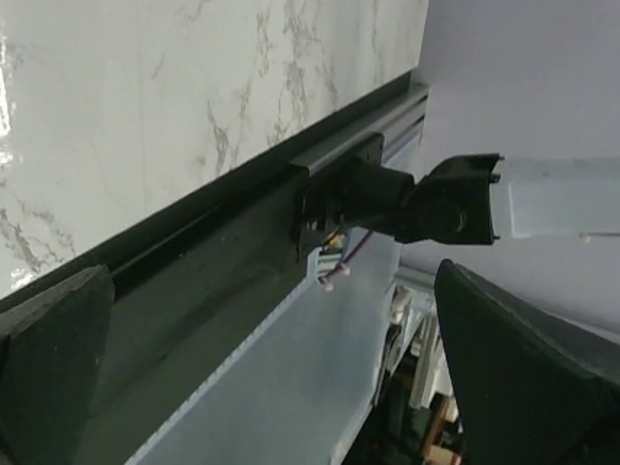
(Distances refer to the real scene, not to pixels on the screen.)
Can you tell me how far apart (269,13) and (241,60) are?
40 millimetres

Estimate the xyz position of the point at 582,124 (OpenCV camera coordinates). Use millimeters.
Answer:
(344, -137, 729)

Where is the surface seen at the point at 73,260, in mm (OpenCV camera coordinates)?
(-112, 13, 262)

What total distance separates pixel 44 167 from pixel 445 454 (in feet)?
8.401

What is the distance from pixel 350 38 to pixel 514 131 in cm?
36.8

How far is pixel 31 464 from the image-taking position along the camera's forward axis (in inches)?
3.90

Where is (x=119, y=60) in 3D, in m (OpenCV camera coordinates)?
(-0.087, -0.078, 0.251)

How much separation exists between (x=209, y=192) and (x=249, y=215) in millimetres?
52

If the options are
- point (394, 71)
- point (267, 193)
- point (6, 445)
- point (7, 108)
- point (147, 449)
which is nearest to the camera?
point (6, 445)

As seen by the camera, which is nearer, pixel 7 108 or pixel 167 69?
pixel 7 108

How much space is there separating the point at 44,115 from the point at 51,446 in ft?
0.512

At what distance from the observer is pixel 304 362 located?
62.0 centimetres

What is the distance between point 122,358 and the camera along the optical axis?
0.314m

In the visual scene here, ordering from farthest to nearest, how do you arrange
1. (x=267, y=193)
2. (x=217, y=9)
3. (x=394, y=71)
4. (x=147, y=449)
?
(x=394, y=71) → (x=267, y=193) → (x=147, y=449) → (x=217, y=9)

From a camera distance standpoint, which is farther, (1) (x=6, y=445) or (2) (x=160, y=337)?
(2) (x=160, y=337)

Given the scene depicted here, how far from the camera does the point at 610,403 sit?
0.240ft

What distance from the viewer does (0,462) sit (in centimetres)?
8.8

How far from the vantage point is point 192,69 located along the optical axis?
30.2 centimetres

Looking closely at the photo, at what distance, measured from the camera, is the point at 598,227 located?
1.442 feet

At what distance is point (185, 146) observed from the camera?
317 mm

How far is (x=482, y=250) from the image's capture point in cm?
86.0

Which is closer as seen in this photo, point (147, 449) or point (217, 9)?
point (217, 9)

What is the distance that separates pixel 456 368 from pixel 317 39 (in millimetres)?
350
